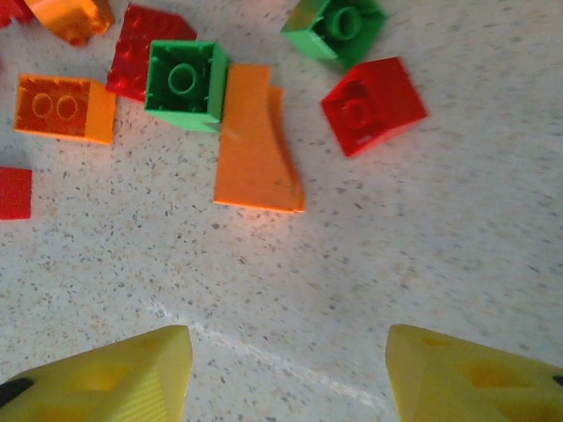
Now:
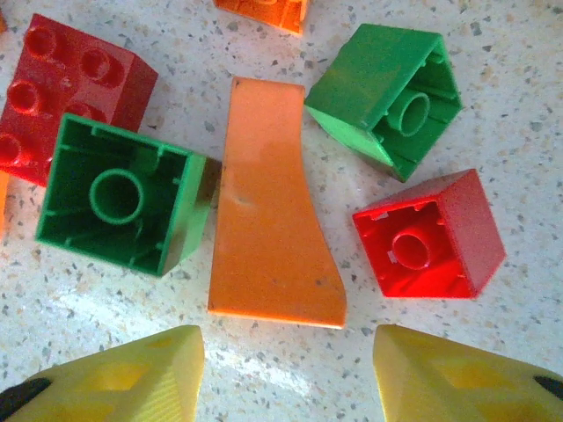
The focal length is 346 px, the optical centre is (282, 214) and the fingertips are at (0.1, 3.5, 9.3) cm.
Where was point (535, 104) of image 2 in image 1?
[453, 12]
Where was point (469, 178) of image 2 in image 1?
[391, 61]
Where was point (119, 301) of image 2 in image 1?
[176, 180]
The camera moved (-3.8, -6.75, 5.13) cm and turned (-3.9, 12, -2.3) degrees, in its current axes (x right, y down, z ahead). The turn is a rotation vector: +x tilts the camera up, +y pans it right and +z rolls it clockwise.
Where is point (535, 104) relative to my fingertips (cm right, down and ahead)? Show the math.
Match in image 1: (453, 12)
Lens distortion: small
With the camera's turn undone = (453, 12) rotated by (3.9, -12, 2.3) degrees = (383, 2)
Disparity in x = 383 - 535 = -152 px
Pixels from centre = 383 - 282 = 101 px
Depth = (focal length * move right - pixels from centre * move ahead) / disparity = (346 * (-3.8) - 101 * 5.13) / (-152) = (-1314.8 - 518.13) / (-152) = -1832.93 / (-152) = 12.1 cm
Right of the camera ≈ 9.0 cm
Down from the camera ≈ -3.9 cm
From the fingertips = (right, down, depth) - fingertips = (9.0, -3.9, 12.1) - (0.1, 3.5, 9.3) = (8.9, -7.4, 2.8) cm
If I closed now, would that point be between the fingertips? no
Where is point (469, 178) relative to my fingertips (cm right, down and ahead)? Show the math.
Match in image 1: (391, 61)
Lens distortion: small
With the camera's turn undone = (391, 61) rotated by (3.9, -12, 2.3) degrees = (324, 43)
Disparity in x = 324 - 469 = -145 px
Pixels from centre = 324 - 282 = 42 px
Depth = (focal length * move right - pixels from centre * move ahead) / disparity = (346 * (-3.8) - 42 * 5.13) / (-145) = (-1314.8 - 215.46) / (-145) = -1530.26 / (-145) = 10.6 cm
Right of the camera = (x - centre x) * depth / focal length = (469 - 282) * 10.6 / 346 = 5.7 cm
Down from the camera = (y - centre y) * depth / focal length = (178 - 214) * 10.6 / 346 = -1.1 cm
From the fingertips = (right, down, depth) - fingertips = (5.7, -1.1, 10.6) - (0.1, 3.5, 9.3) = (5.6, -4.6, 1.3) cm
If I closed now, would that point be between the fingertips? no
